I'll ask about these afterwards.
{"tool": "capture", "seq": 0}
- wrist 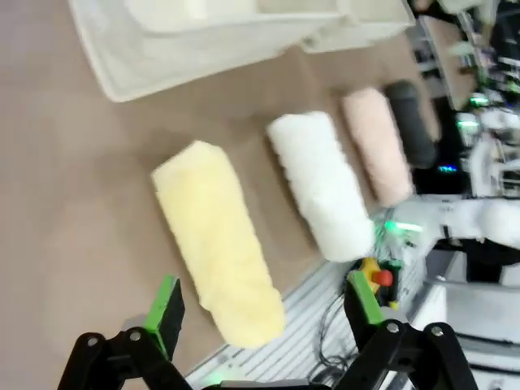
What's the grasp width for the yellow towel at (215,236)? 0.078 m
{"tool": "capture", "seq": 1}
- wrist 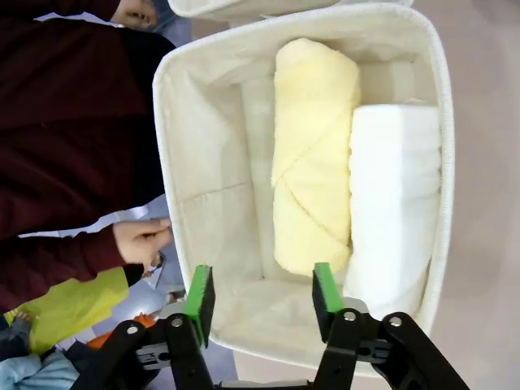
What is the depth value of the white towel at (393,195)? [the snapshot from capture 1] 0.210 m
